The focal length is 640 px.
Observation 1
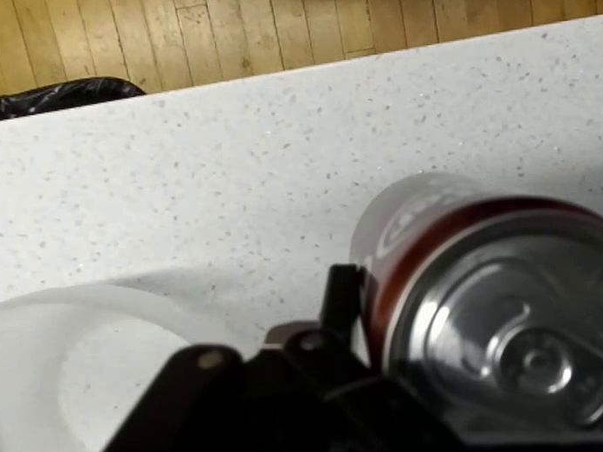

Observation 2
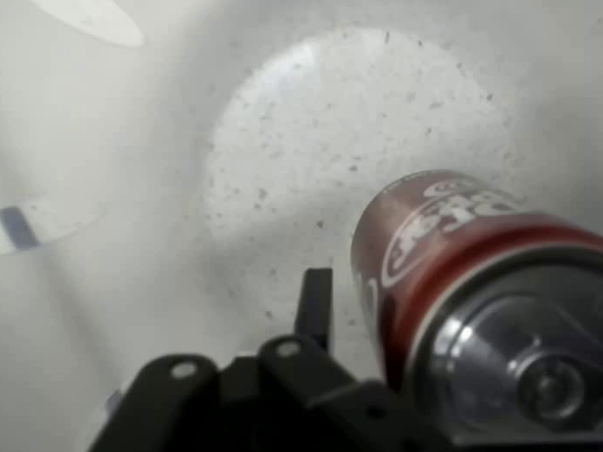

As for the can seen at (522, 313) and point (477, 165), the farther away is point (477, 165).
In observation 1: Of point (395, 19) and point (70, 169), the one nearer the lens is point (70, 169).
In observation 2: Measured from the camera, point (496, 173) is 8.2 inches away.
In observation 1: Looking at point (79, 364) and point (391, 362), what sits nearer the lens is point (391, 362).
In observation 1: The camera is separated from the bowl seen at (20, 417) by 15.7 inches.
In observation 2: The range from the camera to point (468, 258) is 5.1 inches.
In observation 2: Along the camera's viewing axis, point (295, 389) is 4.2 inches out.
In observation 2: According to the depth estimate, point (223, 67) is 7.8 inches from the camera.
